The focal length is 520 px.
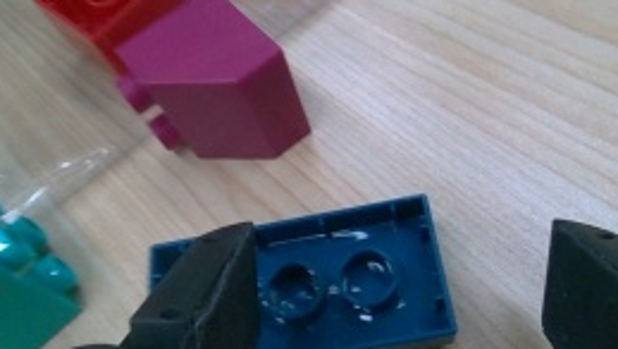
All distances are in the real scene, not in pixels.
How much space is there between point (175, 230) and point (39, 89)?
7.6 cm

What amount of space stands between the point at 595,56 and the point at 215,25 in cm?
10.1

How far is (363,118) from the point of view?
14.4 centimetres

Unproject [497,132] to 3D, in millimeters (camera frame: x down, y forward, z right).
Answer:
(-11, 133, 49)

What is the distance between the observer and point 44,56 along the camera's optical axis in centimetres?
18.4

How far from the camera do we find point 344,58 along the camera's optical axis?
0.514 ft

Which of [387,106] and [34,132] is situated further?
[34,132]

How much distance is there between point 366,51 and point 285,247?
0.069 m

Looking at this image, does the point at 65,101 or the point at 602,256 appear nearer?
the point at 602,256

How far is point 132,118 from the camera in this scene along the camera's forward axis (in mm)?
162

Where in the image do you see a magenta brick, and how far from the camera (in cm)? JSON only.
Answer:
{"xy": [215, 77], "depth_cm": 12.0}

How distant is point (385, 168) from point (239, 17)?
0.051 metres

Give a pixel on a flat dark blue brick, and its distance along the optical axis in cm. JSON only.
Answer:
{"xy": [354, 285], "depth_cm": 11.5}

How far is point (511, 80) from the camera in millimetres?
140

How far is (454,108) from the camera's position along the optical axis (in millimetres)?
140

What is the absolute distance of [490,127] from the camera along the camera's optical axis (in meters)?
0.134

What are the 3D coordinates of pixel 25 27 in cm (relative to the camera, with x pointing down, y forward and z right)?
(-5.0, 19.4, -9.8)

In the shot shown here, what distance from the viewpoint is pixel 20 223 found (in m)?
0.135
